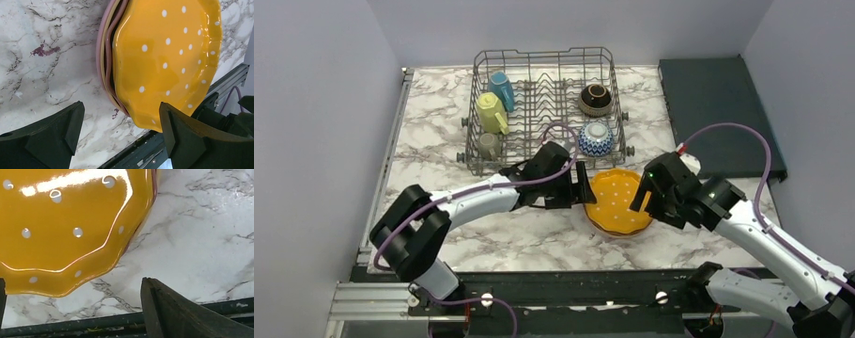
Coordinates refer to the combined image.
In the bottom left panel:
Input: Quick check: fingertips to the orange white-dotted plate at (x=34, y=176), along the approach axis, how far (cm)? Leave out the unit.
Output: 9.8
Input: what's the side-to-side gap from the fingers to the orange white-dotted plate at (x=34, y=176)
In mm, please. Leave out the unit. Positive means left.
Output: 32
